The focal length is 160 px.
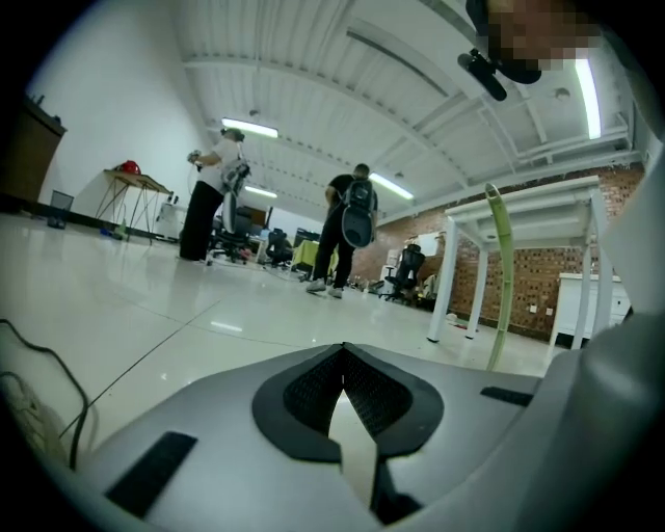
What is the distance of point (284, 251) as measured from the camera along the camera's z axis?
4378 mm

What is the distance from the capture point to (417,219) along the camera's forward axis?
12.376ft

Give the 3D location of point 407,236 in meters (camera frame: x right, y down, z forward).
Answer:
(1.858, -0.796, 3.932)

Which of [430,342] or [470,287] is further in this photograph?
[470,287]

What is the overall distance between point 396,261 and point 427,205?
1649 millimetres

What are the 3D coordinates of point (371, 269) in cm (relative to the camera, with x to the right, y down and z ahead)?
(109.3, 10.6, 501.7)

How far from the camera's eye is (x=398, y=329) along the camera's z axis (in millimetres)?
868

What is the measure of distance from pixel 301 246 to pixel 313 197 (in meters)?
3.52

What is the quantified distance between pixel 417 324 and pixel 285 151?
14.042 feet

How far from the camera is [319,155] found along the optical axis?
309.9cm

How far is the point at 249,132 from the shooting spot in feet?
8.49

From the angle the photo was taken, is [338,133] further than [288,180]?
No

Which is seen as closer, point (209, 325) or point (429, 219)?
point (209, 325)

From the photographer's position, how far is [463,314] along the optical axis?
2169 mm

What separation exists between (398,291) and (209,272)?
9.521 ft

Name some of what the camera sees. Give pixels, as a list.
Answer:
- green handle (507, 272)

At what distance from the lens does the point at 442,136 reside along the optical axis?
1870 millimetres

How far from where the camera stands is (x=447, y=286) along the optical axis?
28.85 inches
